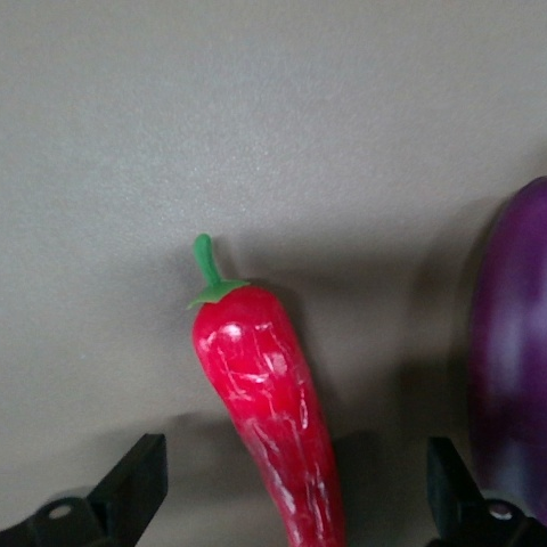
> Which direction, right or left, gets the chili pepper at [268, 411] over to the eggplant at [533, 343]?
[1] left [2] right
2
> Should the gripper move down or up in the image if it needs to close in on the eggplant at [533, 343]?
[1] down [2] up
2
